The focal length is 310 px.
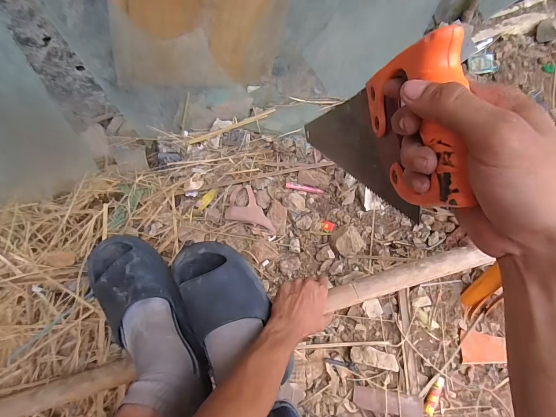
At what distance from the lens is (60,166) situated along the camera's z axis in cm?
76.2

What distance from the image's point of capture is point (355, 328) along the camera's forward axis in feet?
2.19

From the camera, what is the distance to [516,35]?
932 mm

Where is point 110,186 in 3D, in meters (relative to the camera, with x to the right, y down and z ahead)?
(-0.388, -0.052, 0.787)

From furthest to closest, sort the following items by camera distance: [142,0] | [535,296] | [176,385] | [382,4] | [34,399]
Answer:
[382,4], [142,0], [34,399], [176,385], [535,296]

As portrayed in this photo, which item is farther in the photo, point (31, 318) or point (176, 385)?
point (31, 318)

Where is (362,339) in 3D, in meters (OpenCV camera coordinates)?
(0.184, 0.282, 0.660)

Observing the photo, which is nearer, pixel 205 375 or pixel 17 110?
pixel 205 375

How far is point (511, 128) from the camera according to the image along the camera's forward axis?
0.14 meters

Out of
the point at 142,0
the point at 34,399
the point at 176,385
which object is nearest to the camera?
the point at 176,385

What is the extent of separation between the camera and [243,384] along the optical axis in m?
0.36

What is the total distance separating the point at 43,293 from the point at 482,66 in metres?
1.29

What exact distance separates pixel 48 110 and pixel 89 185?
17.4 cm

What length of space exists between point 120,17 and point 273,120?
387 millimetres

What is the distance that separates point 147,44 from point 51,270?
1.704ft

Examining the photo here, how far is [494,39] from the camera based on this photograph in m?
0.94

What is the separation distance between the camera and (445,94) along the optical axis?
162 millimetres

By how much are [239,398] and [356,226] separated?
0.50 meters

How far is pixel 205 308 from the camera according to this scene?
1.647ft

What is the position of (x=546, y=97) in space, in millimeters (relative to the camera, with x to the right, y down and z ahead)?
(828, -341, 887)

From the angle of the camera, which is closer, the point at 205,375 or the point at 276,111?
the point at 205,375

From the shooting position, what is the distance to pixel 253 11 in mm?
763

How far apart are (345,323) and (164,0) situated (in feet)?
2.53
